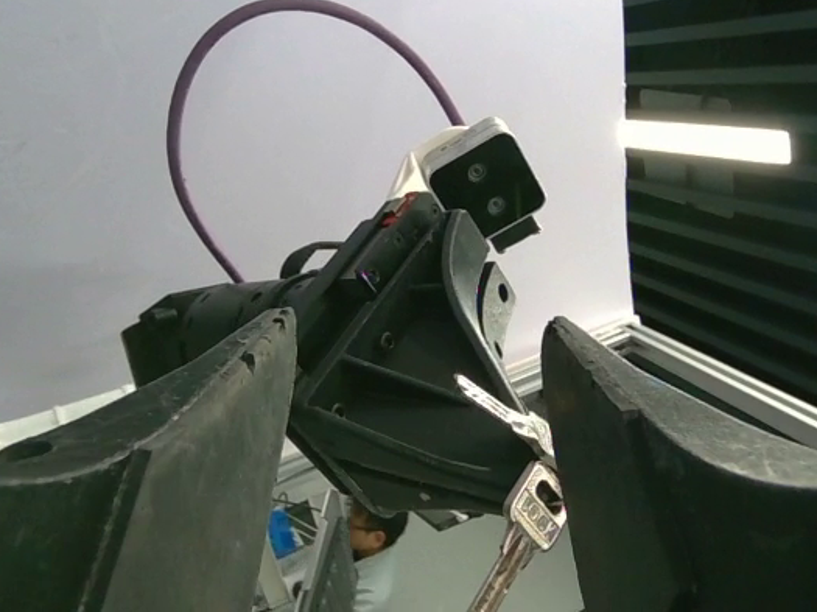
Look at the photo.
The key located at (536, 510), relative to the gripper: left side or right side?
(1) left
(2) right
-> 2
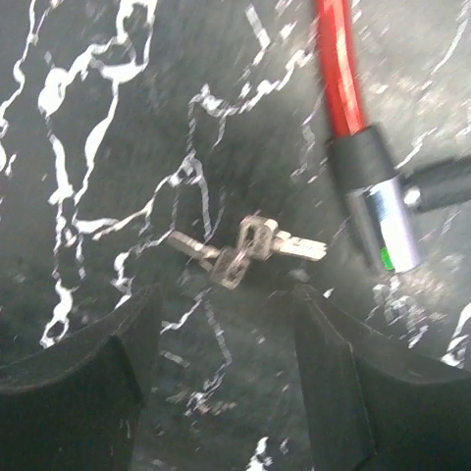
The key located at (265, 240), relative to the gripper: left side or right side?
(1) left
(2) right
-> 2
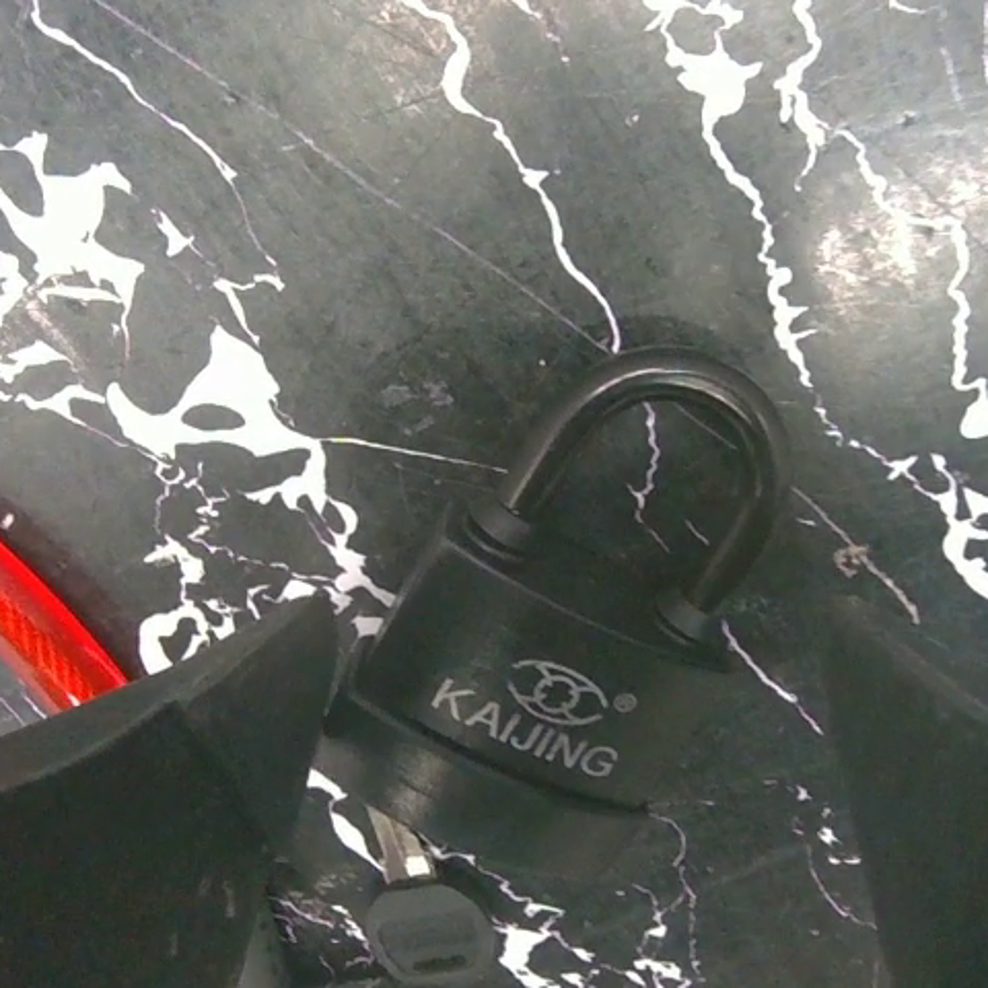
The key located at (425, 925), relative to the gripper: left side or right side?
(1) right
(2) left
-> 2
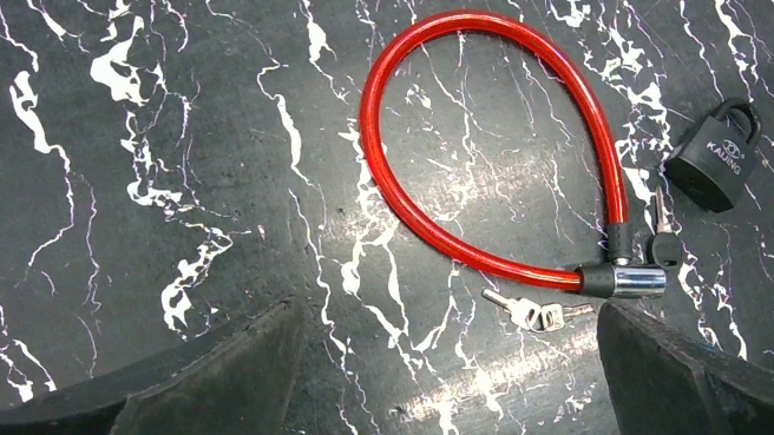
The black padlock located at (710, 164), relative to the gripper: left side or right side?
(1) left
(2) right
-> 2
